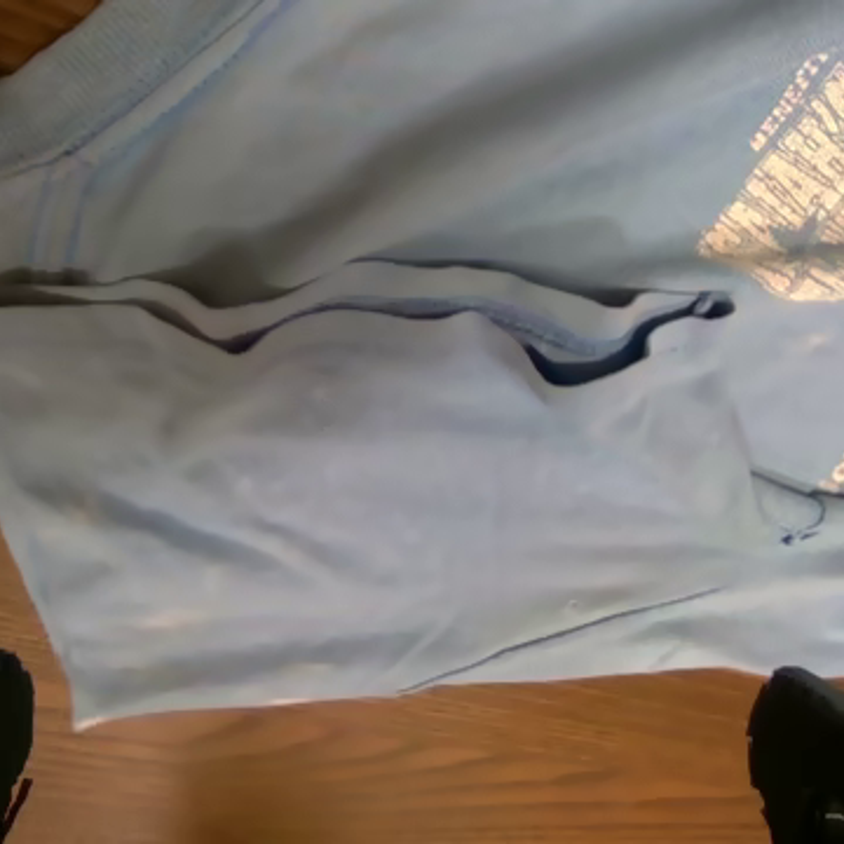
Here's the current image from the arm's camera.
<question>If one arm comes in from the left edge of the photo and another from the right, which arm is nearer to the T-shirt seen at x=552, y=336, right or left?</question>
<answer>right</answer>
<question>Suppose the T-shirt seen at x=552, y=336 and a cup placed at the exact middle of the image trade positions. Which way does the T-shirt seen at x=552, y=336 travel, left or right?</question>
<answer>left</answer>
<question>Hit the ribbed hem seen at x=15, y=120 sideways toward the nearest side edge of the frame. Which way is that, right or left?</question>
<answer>left</answer>
